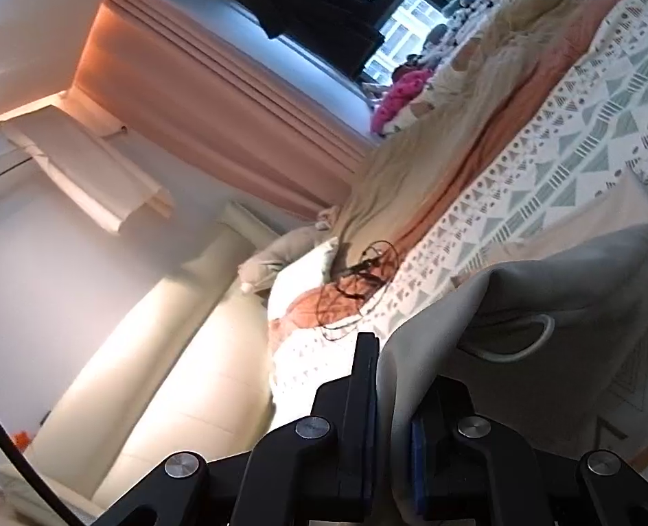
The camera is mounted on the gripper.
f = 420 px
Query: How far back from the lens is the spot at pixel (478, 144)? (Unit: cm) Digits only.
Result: 112.7
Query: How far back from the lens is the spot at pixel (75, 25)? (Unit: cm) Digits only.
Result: 168.8
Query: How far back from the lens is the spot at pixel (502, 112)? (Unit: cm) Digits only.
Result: 109.5
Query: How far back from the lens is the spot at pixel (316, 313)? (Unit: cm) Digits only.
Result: 143.3
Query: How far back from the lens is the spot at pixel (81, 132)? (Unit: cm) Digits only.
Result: 189.2
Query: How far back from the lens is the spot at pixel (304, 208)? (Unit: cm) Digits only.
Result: 218.8
